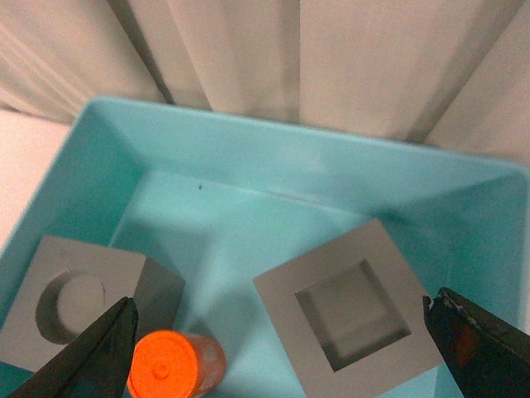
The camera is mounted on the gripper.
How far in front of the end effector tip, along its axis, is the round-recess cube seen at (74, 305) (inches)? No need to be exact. 5 in ahead.
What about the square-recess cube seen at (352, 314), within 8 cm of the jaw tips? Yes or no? No
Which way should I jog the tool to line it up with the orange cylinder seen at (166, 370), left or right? Easy: left.
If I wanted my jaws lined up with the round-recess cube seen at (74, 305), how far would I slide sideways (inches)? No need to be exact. Maybe 5 in to the left.
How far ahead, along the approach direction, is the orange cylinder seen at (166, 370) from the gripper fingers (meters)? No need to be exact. I'd say 0.07 m.
